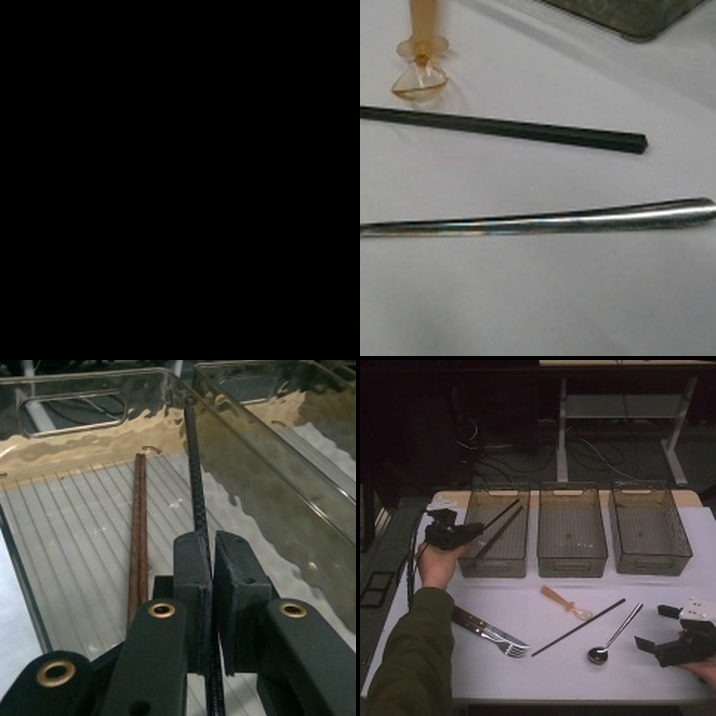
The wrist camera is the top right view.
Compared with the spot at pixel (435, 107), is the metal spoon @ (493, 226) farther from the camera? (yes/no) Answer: no
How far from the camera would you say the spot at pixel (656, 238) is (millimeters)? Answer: Roughly 156 mm from the viewpoint.
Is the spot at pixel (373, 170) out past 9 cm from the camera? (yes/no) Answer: yes
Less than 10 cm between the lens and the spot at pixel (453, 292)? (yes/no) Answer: no
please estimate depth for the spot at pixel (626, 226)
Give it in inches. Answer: I'd estimate 6.3 in.
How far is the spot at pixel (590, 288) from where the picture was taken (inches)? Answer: Around 5.7 in.
